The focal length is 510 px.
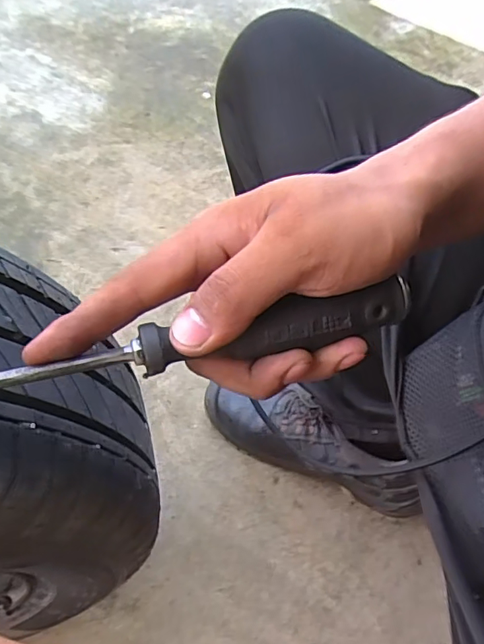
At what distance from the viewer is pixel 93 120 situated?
3.436 feet

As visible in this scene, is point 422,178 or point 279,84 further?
point 279,84

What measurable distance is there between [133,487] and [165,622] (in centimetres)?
35.9

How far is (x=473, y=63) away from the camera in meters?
1.255

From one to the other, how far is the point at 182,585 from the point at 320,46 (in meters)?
0.564

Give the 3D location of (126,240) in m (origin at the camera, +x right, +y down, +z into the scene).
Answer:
(-0.198, -0.139, 0.870)

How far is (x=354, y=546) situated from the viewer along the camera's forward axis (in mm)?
625

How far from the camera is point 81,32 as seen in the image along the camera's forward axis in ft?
4.043

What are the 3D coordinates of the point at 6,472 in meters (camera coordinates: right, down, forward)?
(-0.097, 0.062, 0.211)

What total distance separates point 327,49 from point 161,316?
48.8 cm

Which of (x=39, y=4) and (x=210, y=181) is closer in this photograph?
(x=210, y=181)

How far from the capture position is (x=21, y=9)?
1243mm

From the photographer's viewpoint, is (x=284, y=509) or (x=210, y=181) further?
(x=210, y=181)

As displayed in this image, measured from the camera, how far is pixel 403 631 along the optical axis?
0.579 m

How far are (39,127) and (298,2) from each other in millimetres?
893

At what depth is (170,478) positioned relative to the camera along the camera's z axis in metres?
0.656

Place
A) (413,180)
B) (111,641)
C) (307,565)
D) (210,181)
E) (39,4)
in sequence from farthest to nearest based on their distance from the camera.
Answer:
(39,4) → (210,181) → (307,565) → (111,641) → (413,180)

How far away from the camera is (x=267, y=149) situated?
0.416 meters

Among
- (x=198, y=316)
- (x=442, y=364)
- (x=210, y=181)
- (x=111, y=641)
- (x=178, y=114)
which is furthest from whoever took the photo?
(x=178, y=114)

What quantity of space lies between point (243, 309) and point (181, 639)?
51.2 cm

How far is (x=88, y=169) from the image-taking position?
3.161 ft

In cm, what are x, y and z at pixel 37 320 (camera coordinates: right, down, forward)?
(-10.5, -0.1, 26.3)

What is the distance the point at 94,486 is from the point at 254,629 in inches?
16.32
